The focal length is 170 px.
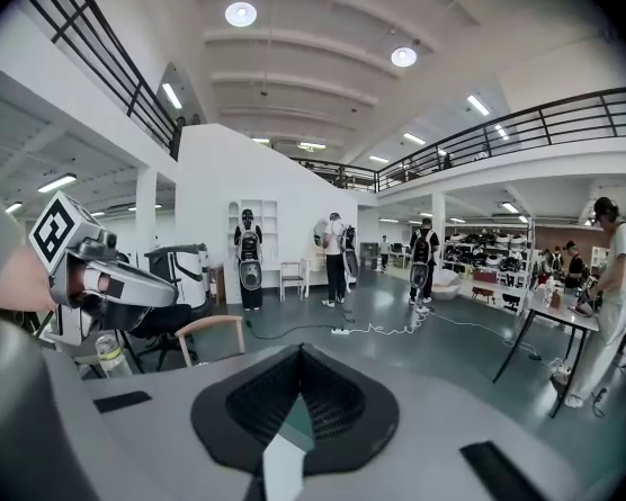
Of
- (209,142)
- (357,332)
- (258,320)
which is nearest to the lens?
(357,332)

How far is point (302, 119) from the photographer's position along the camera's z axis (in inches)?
229.88

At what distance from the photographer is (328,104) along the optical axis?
5.049m

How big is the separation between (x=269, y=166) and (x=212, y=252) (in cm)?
201.2

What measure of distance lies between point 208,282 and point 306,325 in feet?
5.774

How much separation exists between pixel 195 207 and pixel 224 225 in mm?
695

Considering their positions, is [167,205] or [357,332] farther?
[167,205]

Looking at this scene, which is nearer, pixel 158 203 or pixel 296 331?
pixel 296 331

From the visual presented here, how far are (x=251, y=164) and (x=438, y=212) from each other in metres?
4.111

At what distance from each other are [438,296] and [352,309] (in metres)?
1.880

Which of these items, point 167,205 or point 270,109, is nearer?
point 167,205

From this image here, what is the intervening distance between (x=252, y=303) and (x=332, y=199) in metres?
2.641

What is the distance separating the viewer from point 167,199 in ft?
12.442

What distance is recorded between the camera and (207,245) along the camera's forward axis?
2.868 m

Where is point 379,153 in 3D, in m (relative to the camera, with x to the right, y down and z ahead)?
(3.205, -4.612, 7.384)

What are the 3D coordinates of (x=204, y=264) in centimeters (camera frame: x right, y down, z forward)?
(-181.4, 20.9, 253.4)

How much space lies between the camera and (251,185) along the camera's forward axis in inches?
120.10

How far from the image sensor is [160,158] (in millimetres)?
2027

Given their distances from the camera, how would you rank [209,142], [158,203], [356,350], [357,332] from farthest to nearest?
[158,203] → [209,142] → [357,332] → [356,350]

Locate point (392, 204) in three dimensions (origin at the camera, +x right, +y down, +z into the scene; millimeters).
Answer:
(2517, -1477, 5144)

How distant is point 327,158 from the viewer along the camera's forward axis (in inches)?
315.30

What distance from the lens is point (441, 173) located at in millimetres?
3134

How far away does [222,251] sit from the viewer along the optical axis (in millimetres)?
2938
